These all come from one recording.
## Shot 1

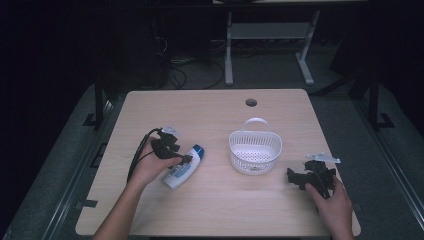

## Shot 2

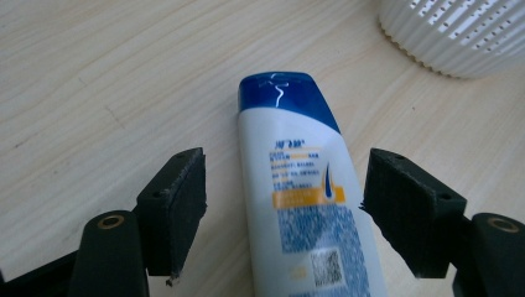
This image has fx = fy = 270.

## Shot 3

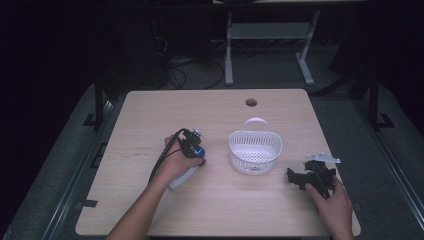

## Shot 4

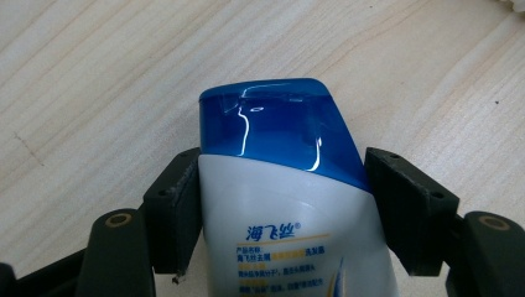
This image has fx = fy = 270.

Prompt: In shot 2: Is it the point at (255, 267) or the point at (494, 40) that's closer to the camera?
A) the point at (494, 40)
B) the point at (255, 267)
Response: B) the point at (255, 267)

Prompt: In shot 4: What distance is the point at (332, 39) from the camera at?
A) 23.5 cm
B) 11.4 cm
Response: B) 11.4 cm

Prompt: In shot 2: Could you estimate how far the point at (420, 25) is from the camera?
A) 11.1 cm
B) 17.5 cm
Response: B) 17.5 cm

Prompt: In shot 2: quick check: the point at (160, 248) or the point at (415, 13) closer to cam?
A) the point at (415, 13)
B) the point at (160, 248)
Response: B) the point at (160, 248)

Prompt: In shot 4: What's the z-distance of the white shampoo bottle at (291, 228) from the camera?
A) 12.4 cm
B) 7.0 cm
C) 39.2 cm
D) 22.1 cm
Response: B) 7.0 cm

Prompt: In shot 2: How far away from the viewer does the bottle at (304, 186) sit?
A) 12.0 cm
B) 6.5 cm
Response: A) 12.0 cm

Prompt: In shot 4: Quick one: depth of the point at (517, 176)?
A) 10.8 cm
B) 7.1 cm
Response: A) 10.8 cm

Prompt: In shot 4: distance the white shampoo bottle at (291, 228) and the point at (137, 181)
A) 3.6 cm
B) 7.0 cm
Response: B) 7.0 cm

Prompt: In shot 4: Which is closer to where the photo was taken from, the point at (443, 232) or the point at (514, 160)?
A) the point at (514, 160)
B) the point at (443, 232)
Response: B) the point at (443, 232)

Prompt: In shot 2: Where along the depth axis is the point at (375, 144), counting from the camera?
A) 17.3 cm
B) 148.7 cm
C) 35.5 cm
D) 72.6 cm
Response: A) 17.3 cm

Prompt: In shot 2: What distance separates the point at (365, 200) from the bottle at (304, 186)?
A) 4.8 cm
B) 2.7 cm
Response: B) 2.7 cm

